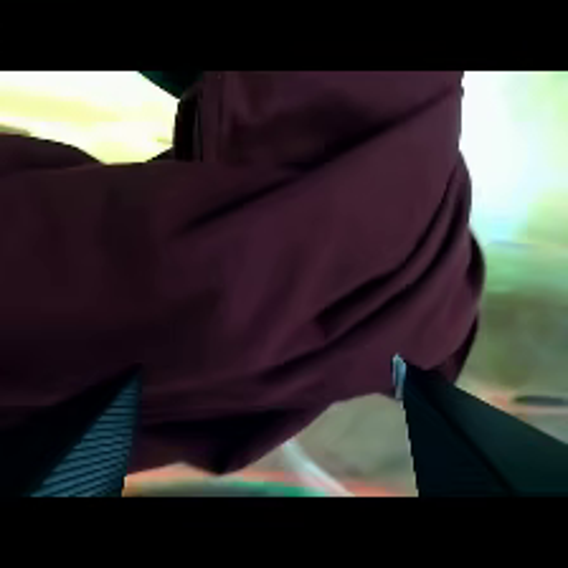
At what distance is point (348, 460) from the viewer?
34.9 centimetres

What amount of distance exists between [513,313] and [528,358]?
33 millimetres

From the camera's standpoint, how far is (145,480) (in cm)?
31.5

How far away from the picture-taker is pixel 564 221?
1.155ft

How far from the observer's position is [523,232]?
0.348m

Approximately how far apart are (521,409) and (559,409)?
2.8 cm

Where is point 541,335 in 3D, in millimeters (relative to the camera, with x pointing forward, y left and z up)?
(371, -169, -26)

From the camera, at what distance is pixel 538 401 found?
0.380m

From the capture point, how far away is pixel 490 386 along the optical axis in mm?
369

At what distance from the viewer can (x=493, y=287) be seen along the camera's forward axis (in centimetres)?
35.5

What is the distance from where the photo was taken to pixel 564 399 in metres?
0.384

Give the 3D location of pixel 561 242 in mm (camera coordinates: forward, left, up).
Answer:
(356, -174, 30)

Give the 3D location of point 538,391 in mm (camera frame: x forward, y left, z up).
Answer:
(379, -171, -61)

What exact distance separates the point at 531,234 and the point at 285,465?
19.2 cm

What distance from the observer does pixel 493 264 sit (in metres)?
0.350

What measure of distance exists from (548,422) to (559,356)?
44 millimetres

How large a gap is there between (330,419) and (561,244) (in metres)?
0.170

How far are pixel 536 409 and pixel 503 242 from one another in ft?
0.368
